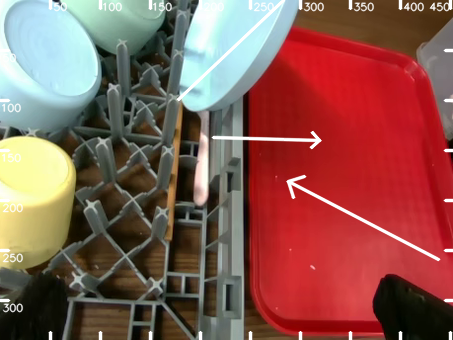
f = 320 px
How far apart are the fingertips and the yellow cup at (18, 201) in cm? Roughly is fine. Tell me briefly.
16 centimeters from the fingertips.

